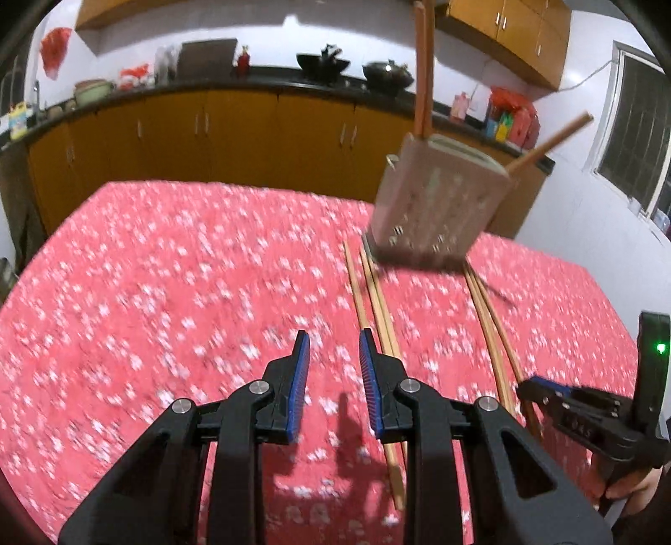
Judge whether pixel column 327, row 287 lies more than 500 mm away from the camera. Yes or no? no
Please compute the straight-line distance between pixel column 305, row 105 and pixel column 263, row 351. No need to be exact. 1242 mm
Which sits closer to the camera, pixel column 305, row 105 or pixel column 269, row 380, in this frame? pixel column 269, row 380
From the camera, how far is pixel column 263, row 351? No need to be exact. 181 mm
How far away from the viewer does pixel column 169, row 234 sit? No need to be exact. 250 mm
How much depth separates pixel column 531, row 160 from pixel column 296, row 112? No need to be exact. 894 mm
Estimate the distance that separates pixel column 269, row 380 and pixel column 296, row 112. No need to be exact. 1308 mm
